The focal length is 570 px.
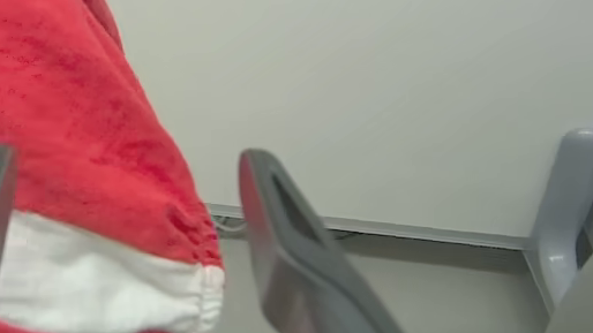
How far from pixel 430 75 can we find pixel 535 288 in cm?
34.3

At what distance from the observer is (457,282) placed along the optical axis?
2.729 ft

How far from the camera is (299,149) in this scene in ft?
2.392

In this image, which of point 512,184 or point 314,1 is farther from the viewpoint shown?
point 512,184

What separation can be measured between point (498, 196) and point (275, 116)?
27.8 cm

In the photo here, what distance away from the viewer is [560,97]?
2.221ft

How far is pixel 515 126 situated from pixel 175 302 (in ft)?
2.031

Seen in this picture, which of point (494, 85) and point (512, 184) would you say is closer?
point (494, 85)

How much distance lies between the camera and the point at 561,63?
65.4 cm

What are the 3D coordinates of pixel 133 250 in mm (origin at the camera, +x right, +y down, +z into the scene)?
(-39, 21, 135)

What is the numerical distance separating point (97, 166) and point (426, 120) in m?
0.602

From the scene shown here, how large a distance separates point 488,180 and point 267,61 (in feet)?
0.969

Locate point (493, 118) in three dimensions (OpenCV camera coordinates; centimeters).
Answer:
(20.7, -5.4, 69.4)

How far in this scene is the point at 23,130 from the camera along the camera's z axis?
12.0cm

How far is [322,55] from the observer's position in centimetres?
65.6

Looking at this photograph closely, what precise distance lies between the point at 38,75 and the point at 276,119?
587mm

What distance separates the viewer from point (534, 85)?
0.670 metres

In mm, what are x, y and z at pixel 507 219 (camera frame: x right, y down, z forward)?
(244, 62, 776)

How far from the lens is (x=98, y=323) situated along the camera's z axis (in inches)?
5.11

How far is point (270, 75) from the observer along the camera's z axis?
67.2cm
